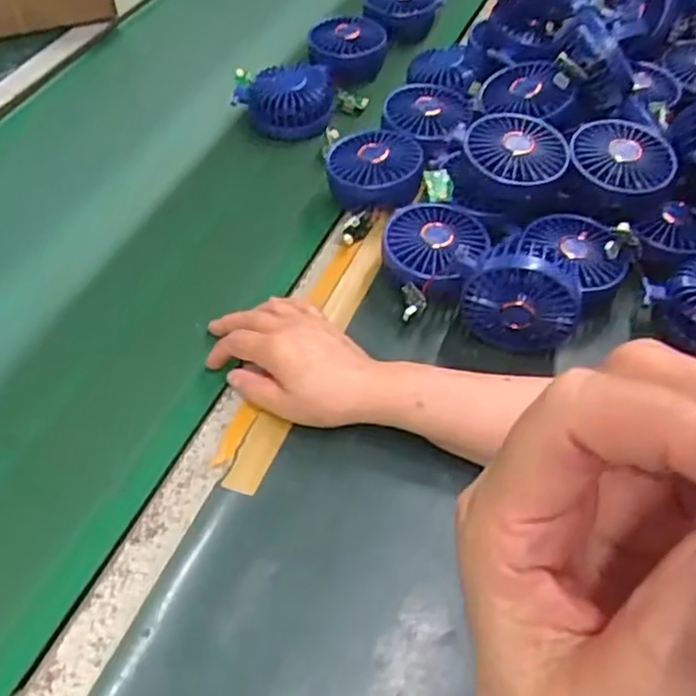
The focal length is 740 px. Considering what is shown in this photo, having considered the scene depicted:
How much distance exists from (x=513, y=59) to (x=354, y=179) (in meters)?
0.223

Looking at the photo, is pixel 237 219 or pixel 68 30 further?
pixel 68 30

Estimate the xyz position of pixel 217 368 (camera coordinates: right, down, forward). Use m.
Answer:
(-0.102, 0.016, 0.580)

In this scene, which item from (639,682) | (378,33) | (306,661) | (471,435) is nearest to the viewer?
(639,682)

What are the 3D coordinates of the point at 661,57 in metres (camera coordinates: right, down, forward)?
(0.344, -0.319, 0.808)

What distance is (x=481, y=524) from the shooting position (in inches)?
6.90

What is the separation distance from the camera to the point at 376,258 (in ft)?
2.130

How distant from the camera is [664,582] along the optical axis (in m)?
0.153

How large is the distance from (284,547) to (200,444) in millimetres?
98

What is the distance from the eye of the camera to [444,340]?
0.615 m

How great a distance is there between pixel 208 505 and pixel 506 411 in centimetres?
21.3

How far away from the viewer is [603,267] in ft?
2.000

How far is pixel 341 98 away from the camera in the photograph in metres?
0.785

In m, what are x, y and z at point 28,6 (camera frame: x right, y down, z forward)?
(-0.377, -0.404, 0.868)

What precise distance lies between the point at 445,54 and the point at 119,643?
2.080 ft

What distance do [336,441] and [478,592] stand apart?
34.7cm

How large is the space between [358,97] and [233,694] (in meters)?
0.598

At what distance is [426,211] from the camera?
24.88 inches

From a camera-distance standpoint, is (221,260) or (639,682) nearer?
(639,682)

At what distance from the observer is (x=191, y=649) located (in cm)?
44.6

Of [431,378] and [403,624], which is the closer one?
[403,624]

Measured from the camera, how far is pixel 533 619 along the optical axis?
17.8 centimetres

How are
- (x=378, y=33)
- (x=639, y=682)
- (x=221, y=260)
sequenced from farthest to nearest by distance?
(x=378, y=33) → (x=221, y=260) → (x=639, y=682)
